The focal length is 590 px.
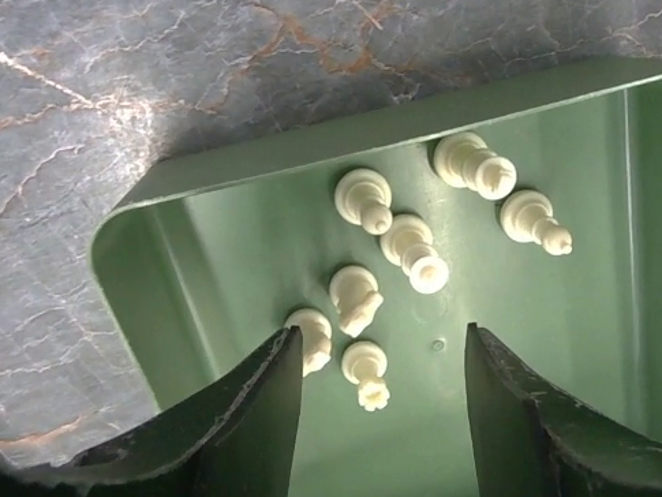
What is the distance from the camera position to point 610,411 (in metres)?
0.259

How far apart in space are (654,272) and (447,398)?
99 millimetres

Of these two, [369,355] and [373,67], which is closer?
[373,67]

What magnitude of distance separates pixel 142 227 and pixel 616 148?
6.76 inches

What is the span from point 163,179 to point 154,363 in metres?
0.052

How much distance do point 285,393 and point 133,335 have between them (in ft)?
0.198

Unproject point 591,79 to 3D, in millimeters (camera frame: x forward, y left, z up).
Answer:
(163, -75, 48)

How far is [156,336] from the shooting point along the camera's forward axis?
181 millimetres

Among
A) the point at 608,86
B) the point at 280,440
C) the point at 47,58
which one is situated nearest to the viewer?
the point at 280,440

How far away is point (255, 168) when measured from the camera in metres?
0.154

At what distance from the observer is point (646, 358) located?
9.68 inches

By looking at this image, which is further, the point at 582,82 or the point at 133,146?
the point at 133,146

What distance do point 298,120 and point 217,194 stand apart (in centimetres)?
3.7

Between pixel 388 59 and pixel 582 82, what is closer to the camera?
pixel 582 82

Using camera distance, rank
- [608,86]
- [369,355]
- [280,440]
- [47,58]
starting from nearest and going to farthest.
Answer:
[280,440]
[608,86]
[47,58]
[369,355]

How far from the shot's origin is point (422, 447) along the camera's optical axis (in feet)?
0.829

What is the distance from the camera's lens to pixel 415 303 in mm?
228

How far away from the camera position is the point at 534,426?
3.20 inches

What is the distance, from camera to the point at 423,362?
9.37 inches

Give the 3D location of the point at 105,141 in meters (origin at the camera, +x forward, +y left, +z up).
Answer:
(0.198, 0.072, 0.034)

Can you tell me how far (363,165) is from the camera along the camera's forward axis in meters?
0.208

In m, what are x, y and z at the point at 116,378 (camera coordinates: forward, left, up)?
(0.227, 0.079, -0.049)

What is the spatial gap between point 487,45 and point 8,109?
15.5cm
